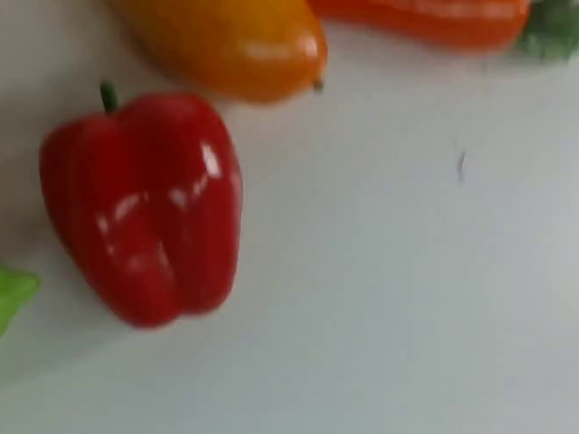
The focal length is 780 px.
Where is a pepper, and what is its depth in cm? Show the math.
Position in the image: (137, 163)
Endpoints: (120, 109), (179, 316)
Size in the image = sqrt((179 - 120)**2 + (316 - 109)**2) = 215 px
Actual size ~ 7.8 cm
Depth = focal length * actual size / size in the image = 780 * 7.8 / 215 = 28.3 cm
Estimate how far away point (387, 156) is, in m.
0.380
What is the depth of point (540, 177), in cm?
40.2
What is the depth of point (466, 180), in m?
0.389
